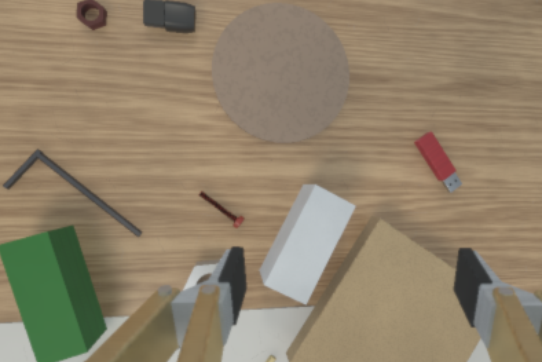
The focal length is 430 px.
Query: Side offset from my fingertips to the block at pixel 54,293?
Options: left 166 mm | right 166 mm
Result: left 166 mm
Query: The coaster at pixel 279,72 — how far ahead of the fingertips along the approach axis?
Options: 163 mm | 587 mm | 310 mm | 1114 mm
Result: 163 mm
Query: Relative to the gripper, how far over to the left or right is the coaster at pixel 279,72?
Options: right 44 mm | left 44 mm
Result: left 44 mm
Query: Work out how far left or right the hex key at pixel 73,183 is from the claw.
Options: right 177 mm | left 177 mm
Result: left 177 mm
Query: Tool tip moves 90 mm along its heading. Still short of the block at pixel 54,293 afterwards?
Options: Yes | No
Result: No
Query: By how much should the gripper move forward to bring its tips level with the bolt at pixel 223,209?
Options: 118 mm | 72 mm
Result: 118 mm
